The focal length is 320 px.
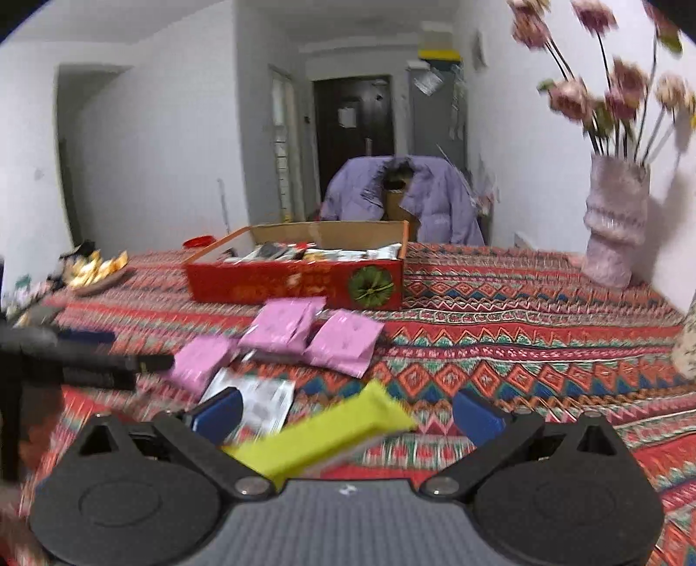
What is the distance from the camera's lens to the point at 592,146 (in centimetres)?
61.0

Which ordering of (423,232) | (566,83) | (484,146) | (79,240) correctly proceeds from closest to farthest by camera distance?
(566,83), (423,232), (484,146), (79,240)

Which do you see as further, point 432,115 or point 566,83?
point 432,115

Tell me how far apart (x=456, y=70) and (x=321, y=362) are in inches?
122.46

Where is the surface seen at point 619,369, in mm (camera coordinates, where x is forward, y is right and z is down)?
(264, 300, 61)

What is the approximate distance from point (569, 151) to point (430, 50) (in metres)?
2.560

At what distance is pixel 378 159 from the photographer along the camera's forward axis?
1.199 m

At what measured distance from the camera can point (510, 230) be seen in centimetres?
147.4

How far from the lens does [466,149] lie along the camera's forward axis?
2.562 metres

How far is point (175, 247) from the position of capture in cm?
306.8

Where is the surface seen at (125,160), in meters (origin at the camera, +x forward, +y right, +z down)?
(2.636, -2.487, -1.697)

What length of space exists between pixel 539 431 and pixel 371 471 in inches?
6.30

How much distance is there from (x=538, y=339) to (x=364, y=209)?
1005 millimetres

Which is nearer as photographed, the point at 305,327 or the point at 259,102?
the point at 305,327

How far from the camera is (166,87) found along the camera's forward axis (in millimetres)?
2206

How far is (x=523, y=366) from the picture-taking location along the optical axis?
0.976 ft

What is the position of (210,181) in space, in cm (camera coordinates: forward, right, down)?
(266.0, -131.4, -125.0)

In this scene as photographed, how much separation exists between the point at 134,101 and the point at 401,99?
347.2cm

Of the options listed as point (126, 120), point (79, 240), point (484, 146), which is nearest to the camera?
point (484, 146)

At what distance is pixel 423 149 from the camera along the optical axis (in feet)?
8.680

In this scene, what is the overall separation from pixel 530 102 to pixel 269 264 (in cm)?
131.1

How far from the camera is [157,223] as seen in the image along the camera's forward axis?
295.8cm

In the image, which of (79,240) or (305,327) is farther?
(79,240)
